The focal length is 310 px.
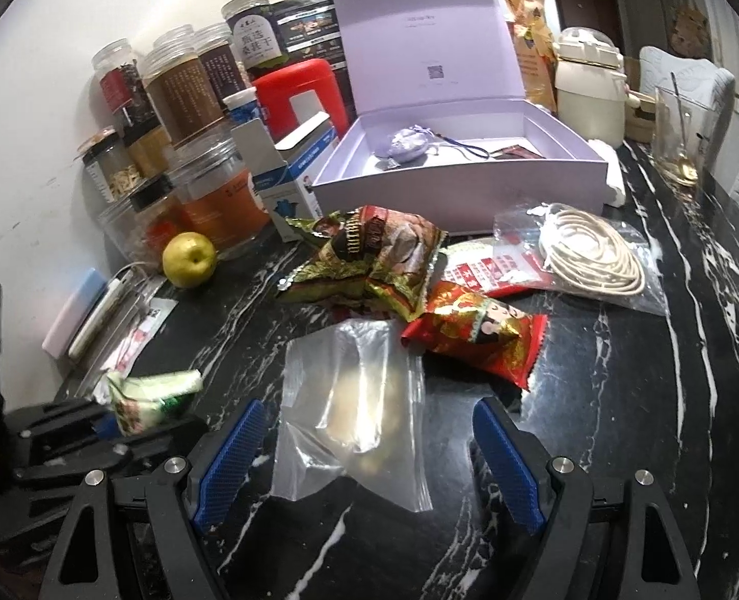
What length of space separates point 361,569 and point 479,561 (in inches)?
1.91

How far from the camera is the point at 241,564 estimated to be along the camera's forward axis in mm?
100

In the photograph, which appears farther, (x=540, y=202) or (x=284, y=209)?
(x=284, y=209)

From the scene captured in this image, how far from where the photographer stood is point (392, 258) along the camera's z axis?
0.490ft

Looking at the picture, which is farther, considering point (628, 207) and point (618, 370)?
point (628, 207)

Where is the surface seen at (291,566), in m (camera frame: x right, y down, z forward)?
(-0.035, 0.117, 0.098)

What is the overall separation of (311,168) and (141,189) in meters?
0.179

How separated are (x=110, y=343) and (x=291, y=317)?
204mm

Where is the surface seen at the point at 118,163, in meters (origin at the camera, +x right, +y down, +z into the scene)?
(-0.307, -0.172, 0.266)

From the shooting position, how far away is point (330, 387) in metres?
0.137

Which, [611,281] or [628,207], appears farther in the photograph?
[628,207]

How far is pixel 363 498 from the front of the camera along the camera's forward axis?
0.385ft

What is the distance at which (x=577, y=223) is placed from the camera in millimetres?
175

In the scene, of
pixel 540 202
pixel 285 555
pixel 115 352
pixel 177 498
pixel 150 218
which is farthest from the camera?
pixel 150 218

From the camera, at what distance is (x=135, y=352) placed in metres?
0.233

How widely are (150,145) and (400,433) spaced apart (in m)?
0.409

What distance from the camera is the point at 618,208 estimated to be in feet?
0.680

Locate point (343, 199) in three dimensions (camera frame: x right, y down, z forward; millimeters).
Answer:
(-19, -73, 219)

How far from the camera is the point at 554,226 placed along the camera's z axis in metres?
0.175

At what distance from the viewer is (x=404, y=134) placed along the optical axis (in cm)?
32.3

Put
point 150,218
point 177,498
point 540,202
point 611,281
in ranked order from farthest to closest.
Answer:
point 150,218, point 540,202, point 611,281, point 177,498

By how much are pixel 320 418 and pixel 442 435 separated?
0.182 feet

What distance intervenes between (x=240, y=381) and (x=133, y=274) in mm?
250
